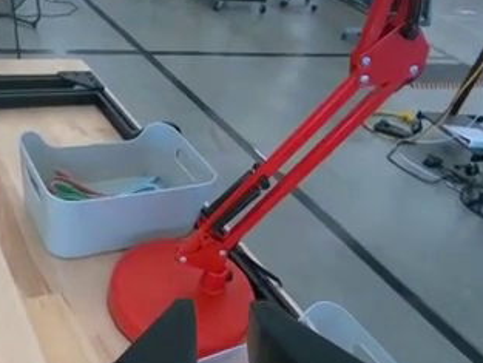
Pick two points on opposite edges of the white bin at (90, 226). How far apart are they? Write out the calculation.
Actual size ≈ 20.7 cm
Edge pixels: (24, 196), (215, 184)
Size in pixels = √((215 − 24)² + (196 − 184)²) = 191 px
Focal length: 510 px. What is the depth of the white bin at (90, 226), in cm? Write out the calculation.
Distance from the camera = focal length × actual size / size in pixels = 510 × 20.7 / 191 = 55.3 cm
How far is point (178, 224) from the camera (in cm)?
57.4
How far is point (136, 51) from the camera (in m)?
3.66
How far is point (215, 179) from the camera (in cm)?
55.8
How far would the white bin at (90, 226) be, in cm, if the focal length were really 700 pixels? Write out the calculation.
Distance from the camera = focal length × actual size / size in pixels = 700 × 20.7 / 191 = 75.9 cm
